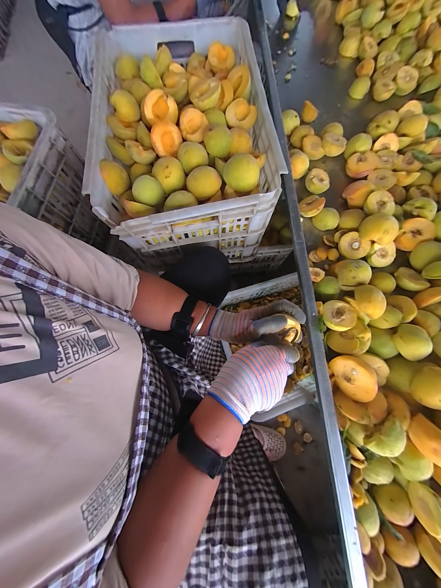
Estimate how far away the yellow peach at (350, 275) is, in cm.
39.5
